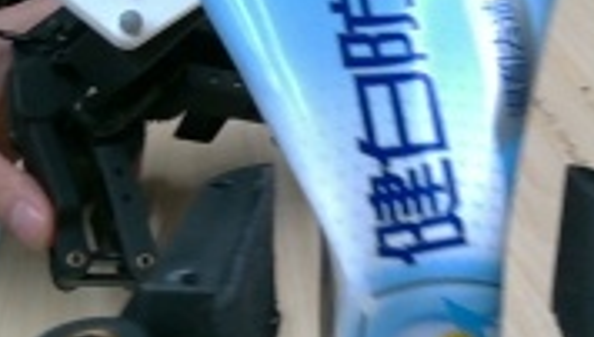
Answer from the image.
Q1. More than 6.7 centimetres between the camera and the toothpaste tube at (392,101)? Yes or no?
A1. Yes

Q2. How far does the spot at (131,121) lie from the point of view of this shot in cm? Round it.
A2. 26

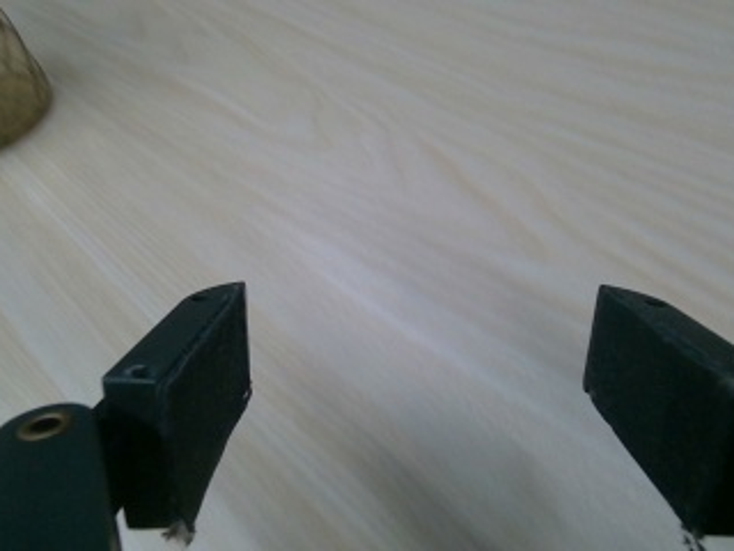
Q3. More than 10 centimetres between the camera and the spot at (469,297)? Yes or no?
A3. Yes

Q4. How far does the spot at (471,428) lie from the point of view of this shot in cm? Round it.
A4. 13

